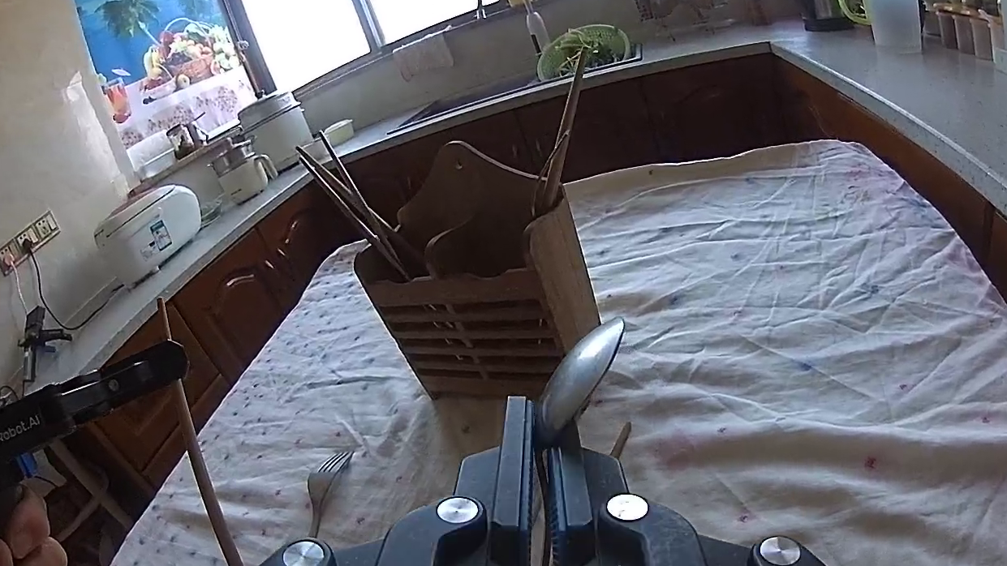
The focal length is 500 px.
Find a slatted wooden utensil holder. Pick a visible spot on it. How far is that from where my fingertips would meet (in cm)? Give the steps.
Where the fingertips would meet: pixel (536, 419), depth ≈ 12.9 cm
Slatted wooden utensil holder: pixel (470, 334), depth ≈ 34.5 cm
Ahead = object depth - fingertip depth = 34.5 - 12.9 = 21.6 cm
Right of the fingertips ≈ -4.4 cm
Down from the fingertips ≈ 0.0 cm
Total distance = √(ahead² + right² + down²) = √(21.6² + (-4.4)² + 0.0²) = 22.0 cm
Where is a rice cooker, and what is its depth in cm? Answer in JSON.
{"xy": [149, 228], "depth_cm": 110.3}
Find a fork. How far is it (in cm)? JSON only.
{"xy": [320, 481], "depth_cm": 33.9}
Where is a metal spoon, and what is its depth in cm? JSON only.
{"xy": [583, 367], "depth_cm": 10.9}
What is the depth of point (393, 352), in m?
0.487
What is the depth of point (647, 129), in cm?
127.7
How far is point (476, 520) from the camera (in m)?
0.077
